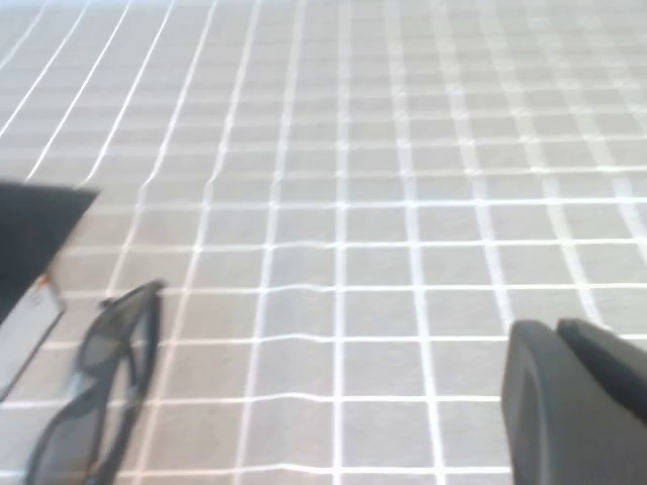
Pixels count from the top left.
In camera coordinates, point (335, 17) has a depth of 68 cm.
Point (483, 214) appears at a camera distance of 43 cm.
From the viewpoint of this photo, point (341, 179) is 46 cm away.
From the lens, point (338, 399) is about 32 cm away.
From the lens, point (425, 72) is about 58 cm away.
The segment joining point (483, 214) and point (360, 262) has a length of 10 cm.
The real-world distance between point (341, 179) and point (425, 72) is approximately 19 cm.
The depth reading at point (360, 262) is 40 cm.
